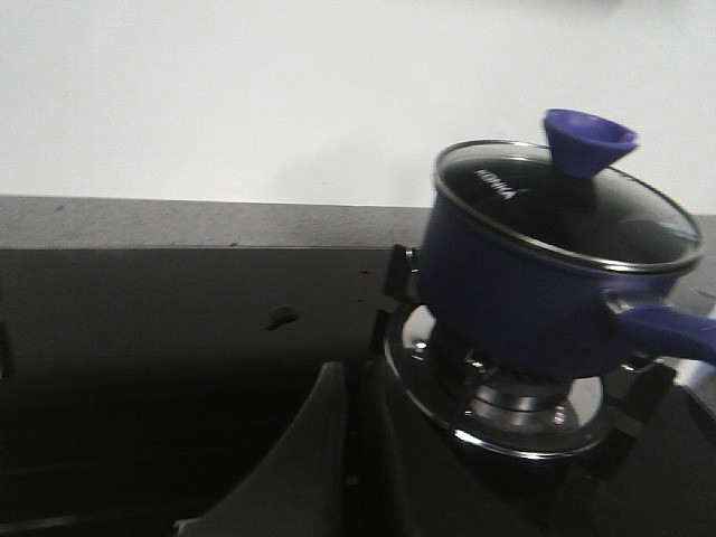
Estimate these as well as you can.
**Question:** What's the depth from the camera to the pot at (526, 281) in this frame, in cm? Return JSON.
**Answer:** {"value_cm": 30.0}

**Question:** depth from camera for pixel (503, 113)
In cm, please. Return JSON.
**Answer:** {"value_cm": 60.9}

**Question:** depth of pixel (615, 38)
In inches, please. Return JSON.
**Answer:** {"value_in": 23.6}

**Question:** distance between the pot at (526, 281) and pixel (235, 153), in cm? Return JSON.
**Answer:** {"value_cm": 34.8}

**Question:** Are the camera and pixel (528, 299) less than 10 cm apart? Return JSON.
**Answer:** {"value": false}

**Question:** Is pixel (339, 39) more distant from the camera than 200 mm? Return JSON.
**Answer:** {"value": true}

